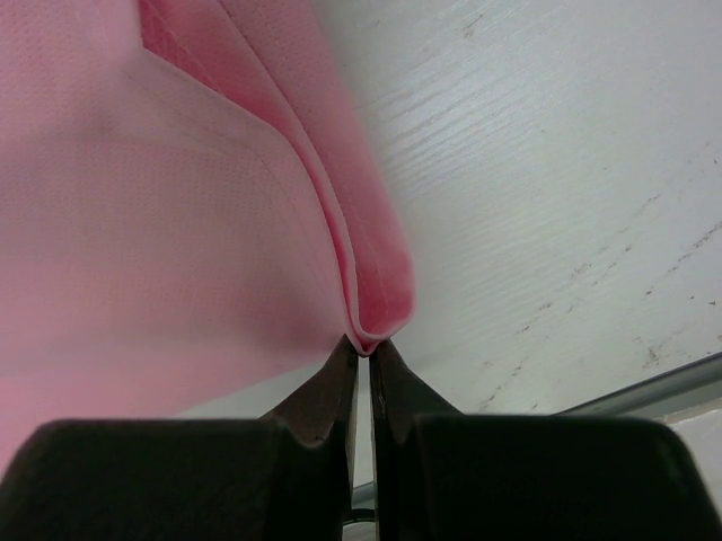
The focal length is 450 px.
Based on this photo, what's the distance between the point at column 279, row 377 and the point at column 666, row 168 in centimetres?
14.5
From the camera, how far is the point at column 239, row 316 in centimetres?
14.6
Is the point at column 279, row 377 in excess of 8 cm from the lens?
yep
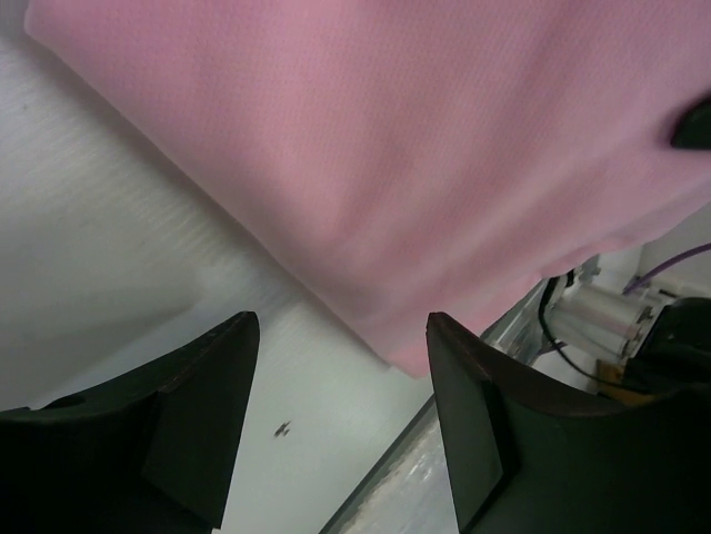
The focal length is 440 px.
Based on this photo, what's the distance between the point at column 213, row 187 and the point at column 580, row 330 in centimetres?
38.7
From the camera, how far is the point at column 99, row 140 in centimetres?
11.4
Is the point at column 128, row 496 in excess of 20 cm from the lens?
nope
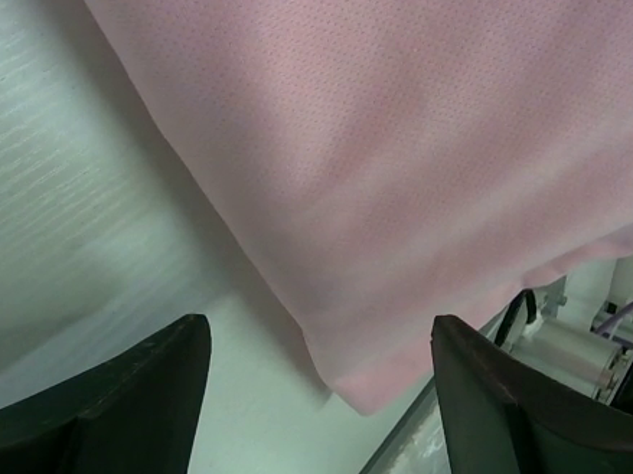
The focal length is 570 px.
Based on this photo, what's the distance between the point at column 576, row 79 and the point at column 554, row 9 in centimetres?
1.8
From the camera, how far is the point at column 163, row 117 in centimetres?
12.9
Is the point at column 175, row 411 in excess of 30 cm from the lens?
nope
